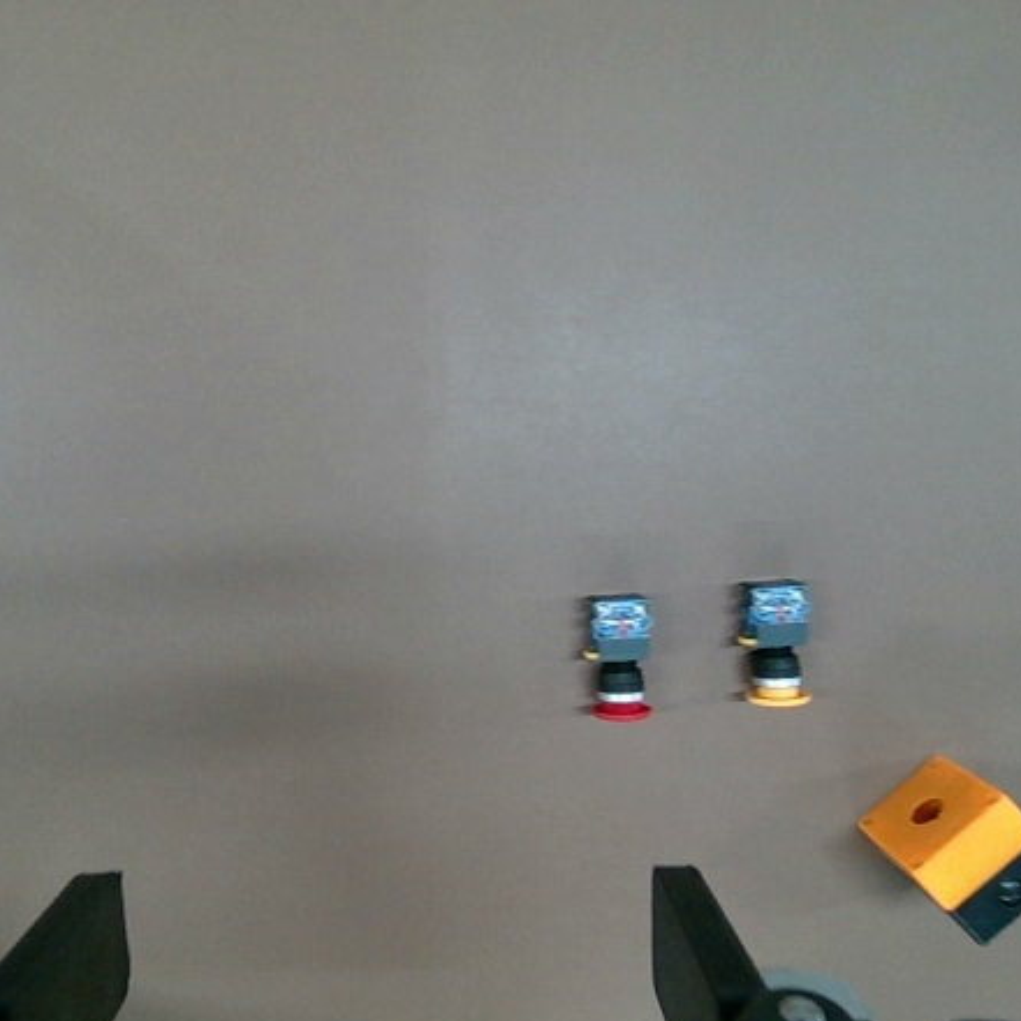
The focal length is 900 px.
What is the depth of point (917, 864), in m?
0.53
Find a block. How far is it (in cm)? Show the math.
Pixel: (964, 846)
Edges: (921, 888), (1010, 800)
Span in the image = sqrt((1010 - 921)^2 + (888 - 800)^2) = 125 px
True span ≈ 7.3 cm
Depth = focal length * true span / span in the image = 900 * 7.3 / 125 = 52.6 cm
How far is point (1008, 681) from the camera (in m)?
0.59
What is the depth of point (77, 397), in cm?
55.9
